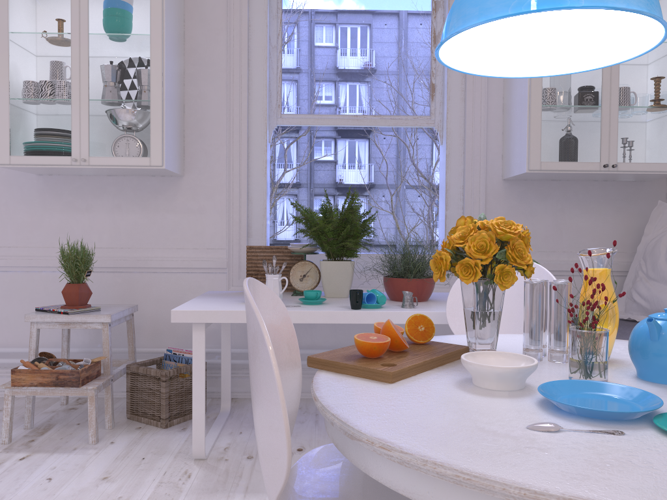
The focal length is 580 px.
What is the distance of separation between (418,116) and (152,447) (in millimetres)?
2266

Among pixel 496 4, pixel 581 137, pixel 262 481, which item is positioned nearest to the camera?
pixel 496 4

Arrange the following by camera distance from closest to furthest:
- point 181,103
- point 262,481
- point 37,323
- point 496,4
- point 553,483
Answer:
point 553,483
point 496,4
point 262,481
point 37,323
point 181,103

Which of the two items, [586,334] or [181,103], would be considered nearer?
[586,334]

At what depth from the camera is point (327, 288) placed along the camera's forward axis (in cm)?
270

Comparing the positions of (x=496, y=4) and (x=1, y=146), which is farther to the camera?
(x=1, y=146)

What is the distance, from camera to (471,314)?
54.6 inches

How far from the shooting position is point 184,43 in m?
3.22

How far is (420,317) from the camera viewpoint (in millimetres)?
1440

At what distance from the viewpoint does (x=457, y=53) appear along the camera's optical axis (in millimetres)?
1696

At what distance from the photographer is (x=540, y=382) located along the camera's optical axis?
1.16 metres

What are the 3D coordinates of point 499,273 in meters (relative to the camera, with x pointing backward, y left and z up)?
(-1.29, -0.37, -0.05)

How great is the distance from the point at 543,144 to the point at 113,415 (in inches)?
96.8

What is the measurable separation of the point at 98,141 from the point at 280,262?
42.2 inches

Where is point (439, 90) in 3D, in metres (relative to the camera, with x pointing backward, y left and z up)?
(-3.38, -0.62, 0.94)

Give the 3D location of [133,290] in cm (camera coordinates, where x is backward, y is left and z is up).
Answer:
(-326, 113, -23)

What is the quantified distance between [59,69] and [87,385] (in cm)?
153

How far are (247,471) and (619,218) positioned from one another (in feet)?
8.06

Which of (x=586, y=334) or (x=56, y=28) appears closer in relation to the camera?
(x=586, y=334)

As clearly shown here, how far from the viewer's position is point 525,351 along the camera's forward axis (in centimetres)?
136

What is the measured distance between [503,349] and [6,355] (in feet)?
9.53

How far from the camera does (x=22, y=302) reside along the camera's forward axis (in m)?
3.25

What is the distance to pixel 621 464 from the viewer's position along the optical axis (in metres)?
0.75
